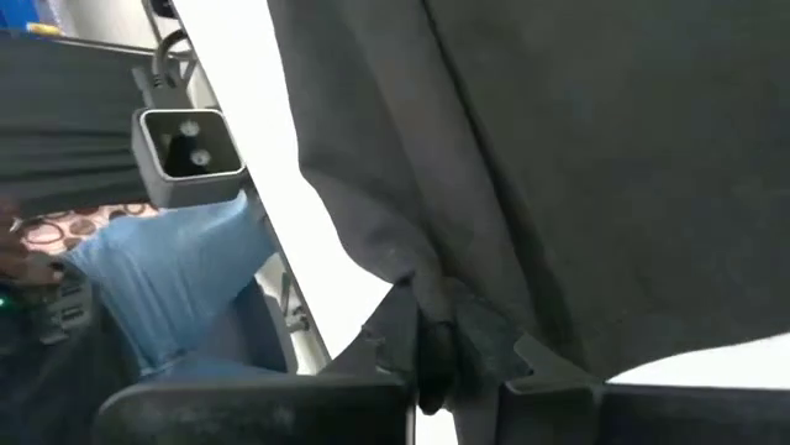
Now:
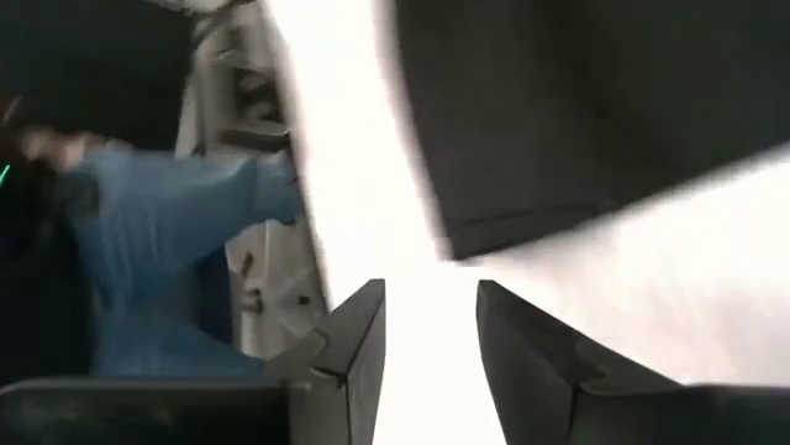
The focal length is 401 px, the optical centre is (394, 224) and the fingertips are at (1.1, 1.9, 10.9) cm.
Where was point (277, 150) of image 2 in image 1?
[238, 191]
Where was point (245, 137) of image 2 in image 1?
[197, 183]
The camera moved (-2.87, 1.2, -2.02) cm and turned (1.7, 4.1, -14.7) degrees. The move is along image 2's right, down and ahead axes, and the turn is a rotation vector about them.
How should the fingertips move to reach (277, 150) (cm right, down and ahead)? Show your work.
In image 1: (238, 191)
Lens distortion: small
With the camera's turn undone = (238, 191) rotated by (-1.7, -4.1, 14.7) degrees = (217, 159)
Shift in x = 217 - 277 = -60 px
Pixels from centre = 217 - 394 = -177 px
Depth = (focal length * move right - pixels from centre * move ahead) / shift = (401 * (-2.87) - (-177) * (-2.02)) / (-60) = (-1150.87 - 357.54) / (-60) = -1508.41 / (-60) = 25.1 cm
Right of the camera = (x - centre x) * depth / focal length = (277 - 394) * 25.1 / 401 = -7.3 cm
Down from the camera = (y - centre y) * depth / focal length = (150 - 224) * 25.1 / 401 = -4.6 cm
Offset = (right, down, depth) - fingertips = (-7.3, -4.6, 25.1) - (1.1, 1.9, 10.9) = (-8.4, -6.5, 14.2) cm
If I closed now, would that point be between the fingertips? no
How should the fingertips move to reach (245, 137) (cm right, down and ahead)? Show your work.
In image 1: (197, 183)
Lens distortion: small
With the camera's turn undone = (197, 183) rotated by (-1.7, -4.1, 14.7) degrees = (178, 140)
Shift in x = 178 - 245 = -67 px
Pixels from centre = 178 - 394 = -216 px
Depth = (focal length * move right - pixels from centre * move ahead) / shift = (401 * (-2.87) - (-216) * (-2.02)) / (-67) = (-1150.87 - 436.32) / (-67) = -1587.19 / (-67) = 23.7 cm
Right of the camera = (x - centre x) * depth / focal length = (245 - 394) * 23.7 / 401 = -8.8 cm
Down from the camera = (y - centre y) * depth / focal length = (137 - 224) * 23.7 / 401 = -5.1 cm
Offset = (right, down, depth) - fingertips = (-8.8, -5.1, 23.7) - (1.1, 1.9, 10.9) = (-9.9, -7.0, 12.8) cm
If I closed now, would that point be between the fingertips? no
